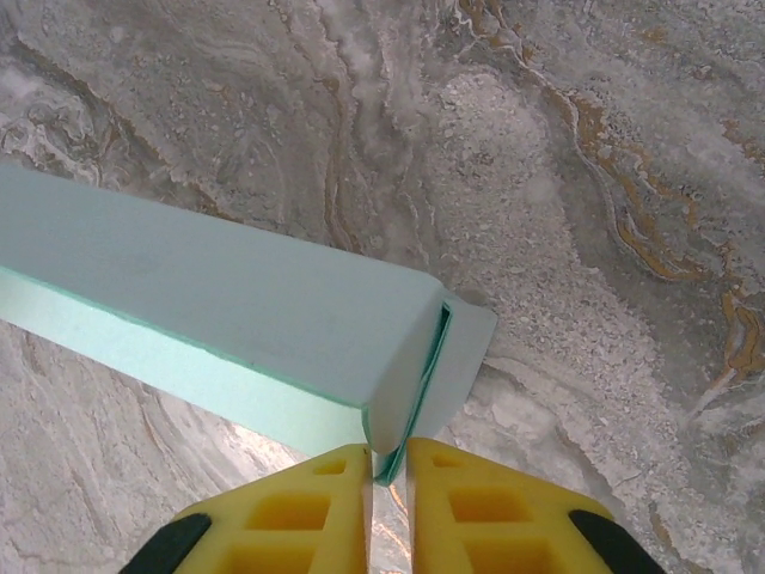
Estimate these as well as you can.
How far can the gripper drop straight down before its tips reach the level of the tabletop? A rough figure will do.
approx. 0.11 meters

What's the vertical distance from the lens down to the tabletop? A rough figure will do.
approx. 0.20 meters

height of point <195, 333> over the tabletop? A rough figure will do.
approx. 0.12 meters

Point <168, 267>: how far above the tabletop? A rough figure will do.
approx. 0.11 meters

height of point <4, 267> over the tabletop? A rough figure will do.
approx. 0.12 meters

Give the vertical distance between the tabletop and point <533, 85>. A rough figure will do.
approx. 0.00 meters

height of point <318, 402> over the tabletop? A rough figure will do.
approx. 0.12 meters

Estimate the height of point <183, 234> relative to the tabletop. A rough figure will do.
approx. 0.10 meters

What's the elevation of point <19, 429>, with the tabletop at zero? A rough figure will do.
approx. 0.00 meters

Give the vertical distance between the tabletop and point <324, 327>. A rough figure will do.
approx. 0.11 meters

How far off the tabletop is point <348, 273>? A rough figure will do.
approx. 0.10 meters

